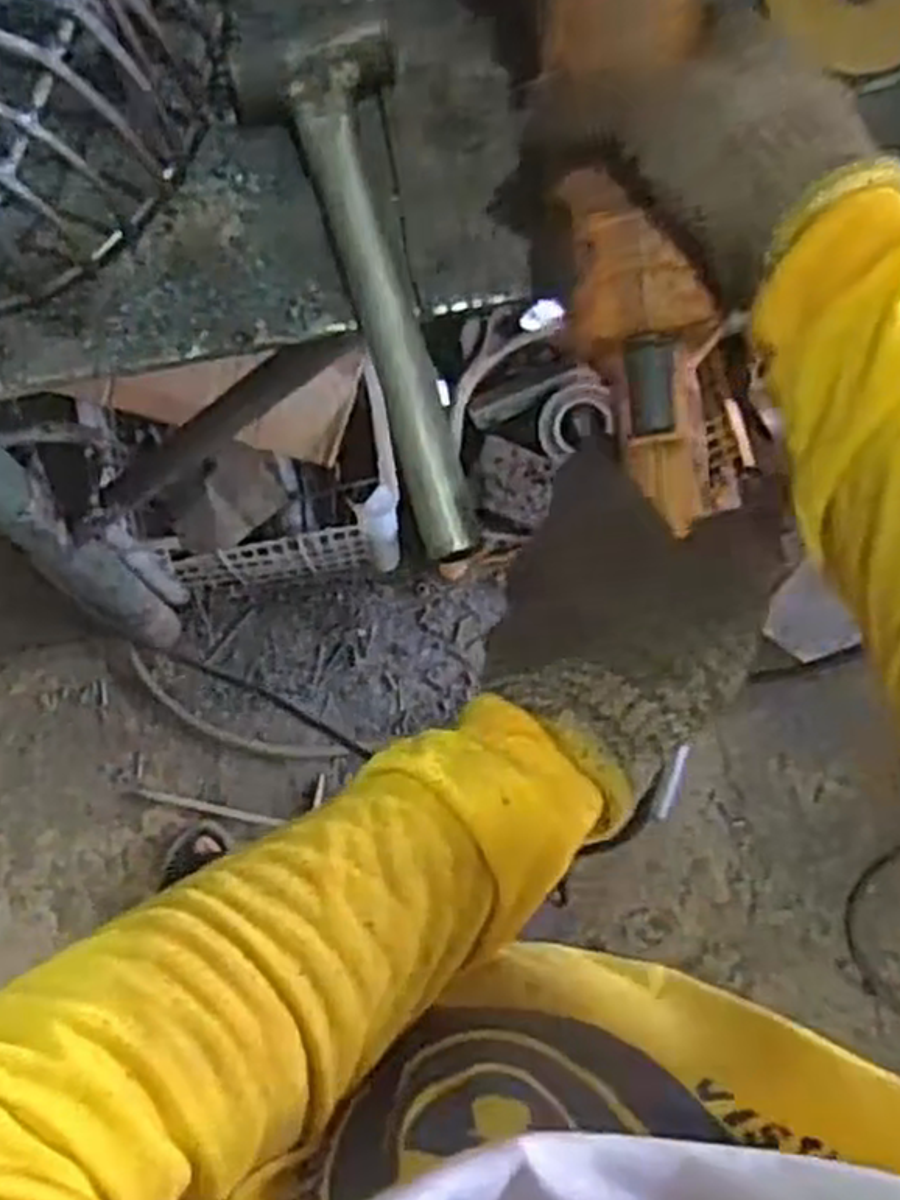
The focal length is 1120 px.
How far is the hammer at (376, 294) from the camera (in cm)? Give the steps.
Edges: (345, 21), (443, 567)
True size parallel to the image plane ≈ 23.6 cm
Size in the image = √((443 - 345)² + (567 - 21)²) = 555 px
Depth = focal length · true size / size in the image = 1120 · 23.6 / 555 = 47.6 cm
